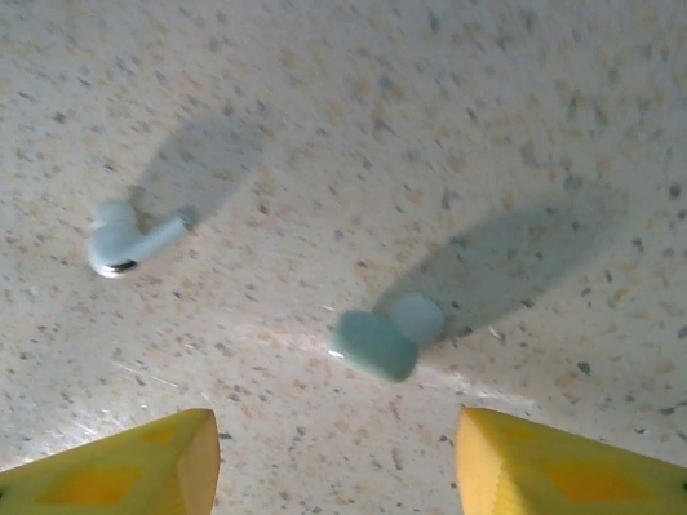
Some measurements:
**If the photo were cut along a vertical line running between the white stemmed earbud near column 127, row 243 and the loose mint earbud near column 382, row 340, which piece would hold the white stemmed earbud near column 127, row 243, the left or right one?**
left

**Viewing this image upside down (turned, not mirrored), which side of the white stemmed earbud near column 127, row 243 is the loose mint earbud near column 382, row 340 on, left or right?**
left

